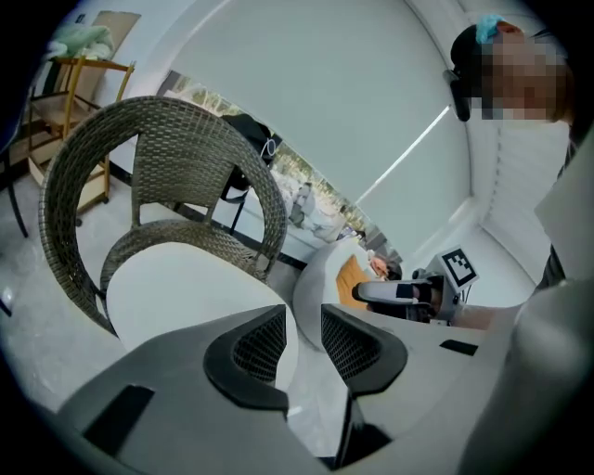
- From this vantage point, how far off is the spot located at (353, 280)?
- about 981 millimetres
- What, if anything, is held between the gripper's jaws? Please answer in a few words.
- Nothing; the jaws are empty.
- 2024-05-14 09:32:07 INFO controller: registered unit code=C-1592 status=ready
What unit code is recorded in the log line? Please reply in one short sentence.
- The recorded unit code is C-1592.
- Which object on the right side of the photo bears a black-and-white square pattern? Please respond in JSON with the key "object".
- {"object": "a fiducial marker"}
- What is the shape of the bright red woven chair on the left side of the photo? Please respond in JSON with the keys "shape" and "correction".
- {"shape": "rounded, with a curved back", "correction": "The woven chair is not bright red; it is greyish brown."}
